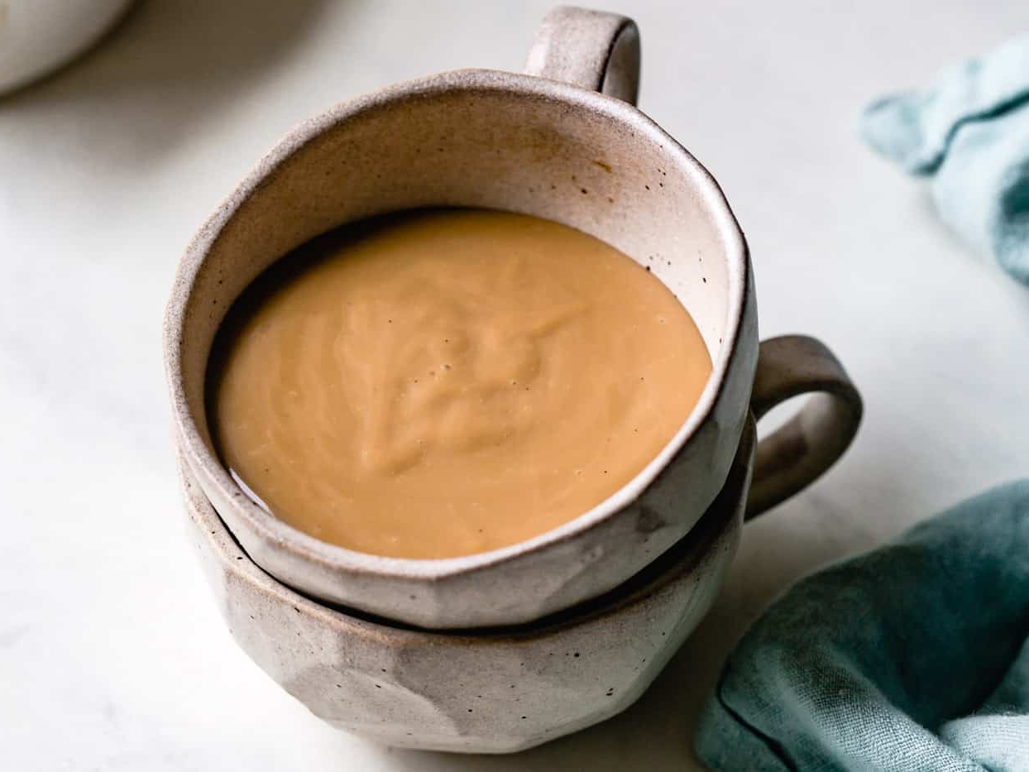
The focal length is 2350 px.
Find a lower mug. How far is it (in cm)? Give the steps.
Location: (476, 661)
Endpoints: (250, 656), (704, 615)
Apparent size = sqrt((704 - 250)^2 + (656 - 615)^2) = 456 px
Physical size: about 7.5 cm
Distance = focal length * physical size / apparent size = 2350 * 7.5 / 456 = 38.7 cm
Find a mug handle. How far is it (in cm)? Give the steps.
Location: (806, 425)
Endpoints: (779, 502), (816, 340)
Apparent size = sqrt((816 - 779)^2 + (502 - 340)^2) = 166 px
Physical size: about 3.1 cm
Distance = focal length * physical size / apparent size = 2350 * 3.1 / 166 = 43.9 cm
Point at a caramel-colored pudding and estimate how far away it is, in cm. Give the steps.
Location: (449, 381)
Endpoints: (209, 405), (706, 352)
Apparent size = sqrt((706 - 209)^2 + (405 - 352)^2) = 500 px
Physical size: about 8.7 cm
Distance = focal length * physical size / apparent size = 2350 * 8.7 / 500 = 40.9 cm
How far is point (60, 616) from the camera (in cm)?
45.5
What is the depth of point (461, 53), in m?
0.557
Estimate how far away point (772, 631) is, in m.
0.430
